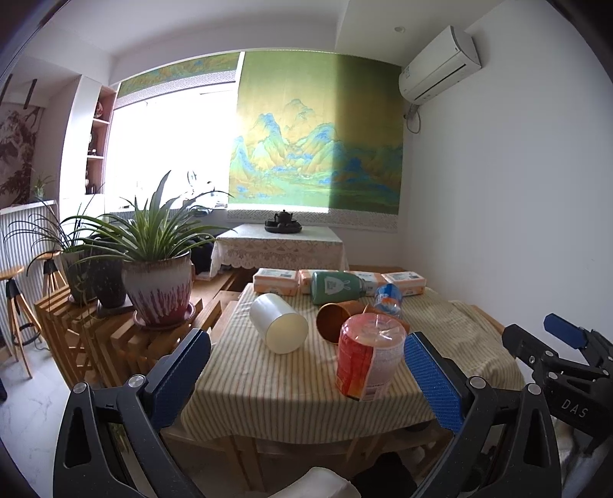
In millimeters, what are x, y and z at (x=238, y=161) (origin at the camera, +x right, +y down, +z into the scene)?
(-582, -832, 1787)

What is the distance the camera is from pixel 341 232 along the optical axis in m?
1.986

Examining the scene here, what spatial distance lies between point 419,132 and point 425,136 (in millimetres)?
125

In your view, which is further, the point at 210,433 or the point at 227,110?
the point at 227,110

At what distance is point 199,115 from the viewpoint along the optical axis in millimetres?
2214

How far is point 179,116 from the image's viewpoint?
2188mm

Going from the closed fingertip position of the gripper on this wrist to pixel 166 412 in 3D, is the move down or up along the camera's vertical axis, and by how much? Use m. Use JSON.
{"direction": "down", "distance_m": 0.019}

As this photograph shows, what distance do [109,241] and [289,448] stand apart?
26.93 inches

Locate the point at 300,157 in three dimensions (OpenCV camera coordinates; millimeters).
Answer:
(-69, -845, 1800)

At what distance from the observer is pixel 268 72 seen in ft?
5.094

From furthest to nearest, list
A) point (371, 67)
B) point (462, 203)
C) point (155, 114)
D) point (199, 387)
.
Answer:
point (155, 114)
point (371, 67)
point (462, 203)
point (199, 387)

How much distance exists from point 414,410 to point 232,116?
218.0cm

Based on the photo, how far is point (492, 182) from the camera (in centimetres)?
88.1

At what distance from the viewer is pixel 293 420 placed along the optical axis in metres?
0.271

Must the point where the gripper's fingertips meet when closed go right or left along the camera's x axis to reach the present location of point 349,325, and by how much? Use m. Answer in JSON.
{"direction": "right", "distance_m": 0.051}

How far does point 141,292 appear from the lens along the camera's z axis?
0.354 metres

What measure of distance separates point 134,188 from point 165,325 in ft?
9.682

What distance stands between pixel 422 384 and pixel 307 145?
77.25 inches

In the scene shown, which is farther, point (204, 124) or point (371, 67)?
point (204, 124)

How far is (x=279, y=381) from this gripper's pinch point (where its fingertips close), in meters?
0.218

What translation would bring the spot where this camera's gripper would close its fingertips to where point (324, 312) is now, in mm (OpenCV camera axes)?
(29, 58, 288)

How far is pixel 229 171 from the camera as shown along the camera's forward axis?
180.9 cm

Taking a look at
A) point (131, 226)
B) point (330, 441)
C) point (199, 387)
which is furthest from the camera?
point (131, 226)

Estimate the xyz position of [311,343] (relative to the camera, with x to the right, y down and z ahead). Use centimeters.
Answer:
(0.5, 14.4, 39.8)

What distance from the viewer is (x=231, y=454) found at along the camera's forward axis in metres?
0.431

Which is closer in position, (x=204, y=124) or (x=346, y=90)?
(x=346, y=90)

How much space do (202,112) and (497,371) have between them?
319.4 centimetres
